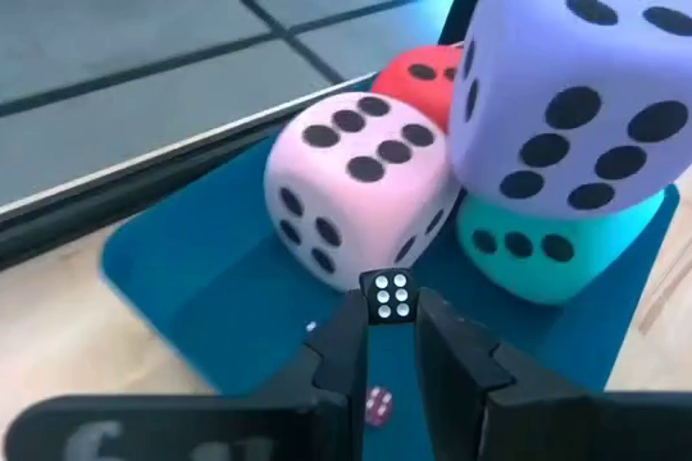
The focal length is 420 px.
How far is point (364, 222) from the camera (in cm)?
18.1
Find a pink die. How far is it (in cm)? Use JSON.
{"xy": [358, 179], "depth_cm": 18.1}
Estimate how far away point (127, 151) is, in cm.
138.5
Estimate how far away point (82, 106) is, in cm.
148.7
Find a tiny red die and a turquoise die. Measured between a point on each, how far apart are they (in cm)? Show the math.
Tiny red die: pixel (377, 406), depth ~ 19.6 cm
Turquoise die: pixel (556, 243), depth ~ 20.7 cm
Gap across the image ~ 11.9 cm
Depth gap = 20.7 - 19.6 = 1.1 cm
Total distance = sqrt(gap across the image**2 + depth gap**2) = sqrt(11.9**2 + 1.1**2) = 12.0 cm
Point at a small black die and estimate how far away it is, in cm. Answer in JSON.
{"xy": [391, 297], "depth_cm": 10.0}
